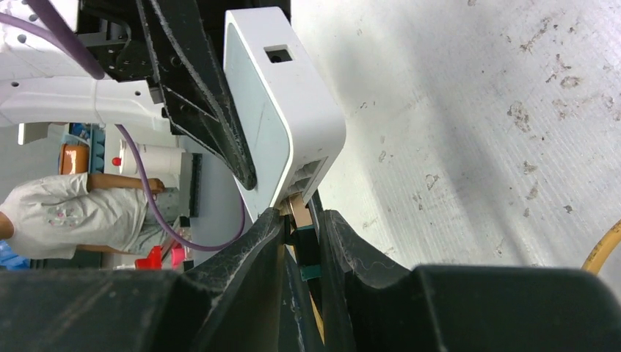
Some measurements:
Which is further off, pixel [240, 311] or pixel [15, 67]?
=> pixel [15, 67]
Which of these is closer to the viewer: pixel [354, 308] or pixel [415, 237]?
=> pixel [354, 308]
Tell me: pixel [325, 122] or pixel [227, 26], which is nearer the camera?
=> pixel [325, 122]
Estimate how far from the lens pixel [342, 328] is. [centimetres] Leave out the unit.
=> 8.0
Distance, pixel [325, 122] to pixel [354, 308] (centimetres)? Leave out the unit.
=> 6.6
